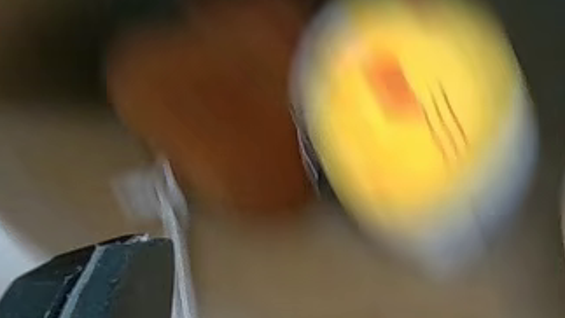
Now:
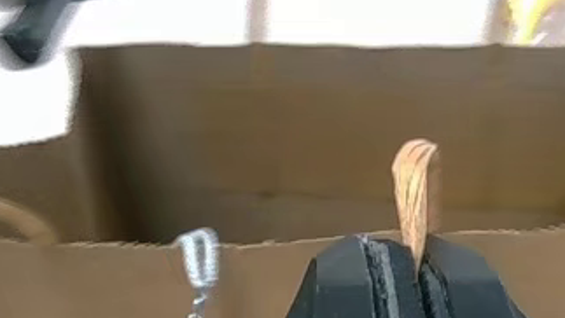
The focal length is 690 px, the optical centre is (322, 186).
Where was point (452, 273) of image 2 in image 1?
on the gripper
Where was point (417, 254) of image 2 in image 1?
on the gripper
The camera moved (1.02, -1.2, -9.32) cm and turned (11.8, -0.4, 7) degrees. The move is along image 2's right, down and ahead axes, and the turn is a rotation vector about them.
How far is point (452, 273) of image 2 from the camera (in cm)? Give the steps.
In image 1: it moves with the camera, so can't triangulate
Estimated depth ≈ 7.7 cm
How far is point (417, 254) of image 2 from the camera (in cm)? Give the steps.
In image 1: it moves with the camera, so can't triangulate
Estimated depth ≈ 8.4 cm
